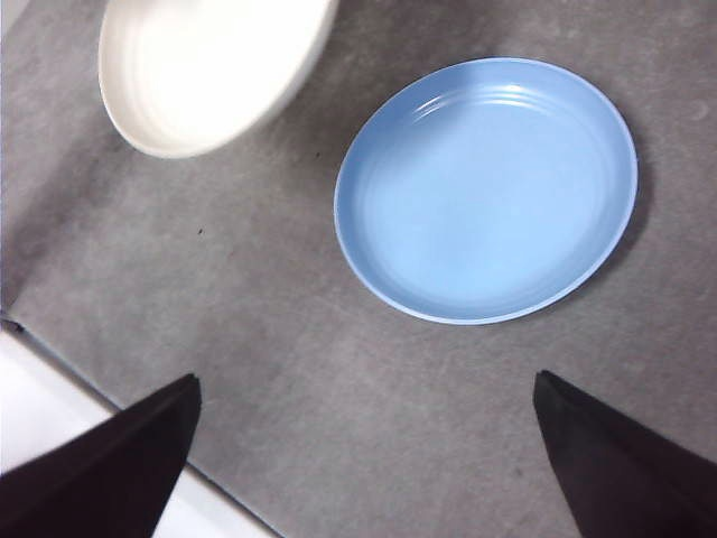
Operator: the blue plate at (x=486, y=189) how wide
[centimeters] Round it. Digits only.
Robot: 20
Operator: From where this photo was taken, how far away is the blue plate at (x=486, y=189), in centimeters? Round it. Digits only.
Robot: 36
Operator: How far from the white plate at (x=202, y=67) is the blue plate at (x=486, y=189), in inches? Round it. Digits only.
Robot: 9
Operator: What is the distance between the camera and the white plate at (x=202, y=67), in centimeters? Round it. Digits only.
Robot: 35
